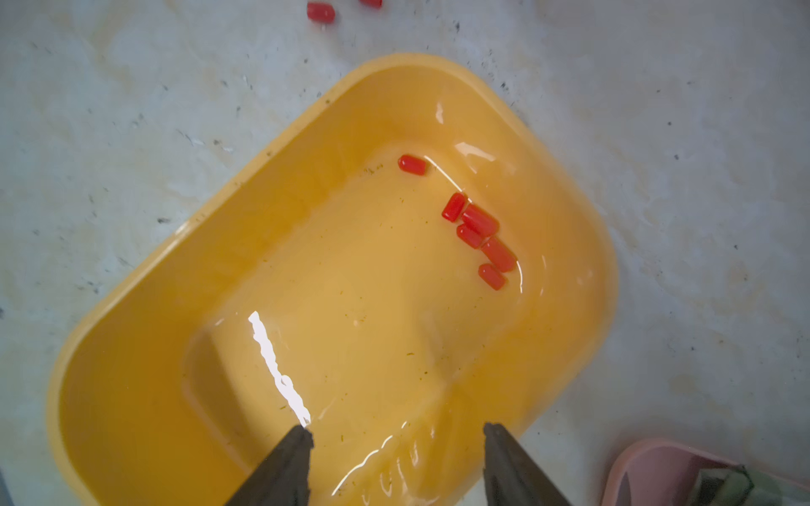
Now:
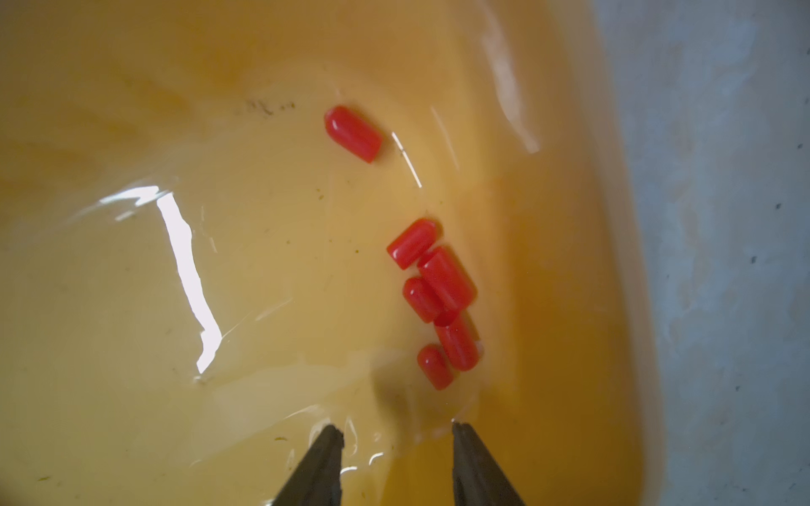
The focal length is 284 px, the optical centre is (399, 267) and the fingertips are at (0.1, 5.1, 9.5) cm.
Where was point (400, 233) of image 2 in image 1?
[446, 204]
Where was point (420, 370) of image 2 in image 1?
[482, 280]
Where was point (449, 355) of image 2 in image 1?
[497, 264]
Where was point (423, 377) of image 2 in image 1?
[485, 284]
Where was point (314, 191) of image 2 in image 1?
[398, 199]
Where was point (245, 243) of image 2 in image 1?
[369, 231]
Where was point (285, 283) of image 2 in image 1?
[392, 246]
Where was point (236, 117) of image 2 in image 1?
[360, 178]
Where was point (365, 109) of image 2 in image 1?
[414, 154]
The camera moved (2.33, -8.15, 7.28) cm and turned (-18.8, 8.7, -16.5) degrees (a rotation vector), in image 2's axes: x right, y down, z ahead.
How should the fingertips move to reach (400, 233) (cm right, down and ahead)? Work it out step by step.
In image 1: (446, 204)
Lens distortion: small
With the camera's turn undone = (446, 204) rotated by (18.8, -8.7, 16.5) degrees = (438, 111)
Shift in y = 111 - 233 = -122 px
Pixels from centre = 111 - 267 = -156 px
Depth = (focal length * move down - pixels from centre * move ahead) / shift = (284 * (-8.15) - (-156) * 7.28) / (-122) = (-2314.6 - (-1135.68)) / (-122) = -1178.92 / (-122) = 9.7 cm
Right of the camera = (x - centre x) * depth / focal length = (400 - 399) * 9.7 / 284 = 0.0 cm
Down from the camera = (y - centre y) * depth / focal length = (233 - 267) * 9.7 / 284 = -1.2 cm
Offset = (right, down, depth) - fingertips = (0.0, -1.2, 9.7) - (0.1, 5.1, 9.5) = (-0.1, -6.3, 0.2) cm
Is that point where the fingertips would close? no
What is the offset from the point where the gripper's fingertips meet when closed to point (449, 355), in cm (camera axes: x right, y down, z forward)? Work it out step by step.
In image 1: (497, 264)
Lens distortion: small
With the camera's turn undone = (497, 264) rotated by (18.8, -8.7, 16.5) degrees = (464, 193)
Shift in y = 193 - 355 = -162 px
Pixels from centre = 193 - 267 = -74 px
Depth = (focal length * move down - pixels from centre * move ahead) / shift = (284 * (-8.15) - (-74) * 7.28) / (-162) = (-2314.6 - (-538.72)) / (-162) = -1775.88 / (-162) = 11.0 cm
Right of the camera: about 1.9 cm
Down from the camera: about 3.1 cm
Offset = (right, down, depth) - fingertips = (1.9, 3.1, 11.0) - (0.1, 5.1, 9.5) = (1.8, -2.0, 1.5) cm
Is that point where the fingertips would close? no
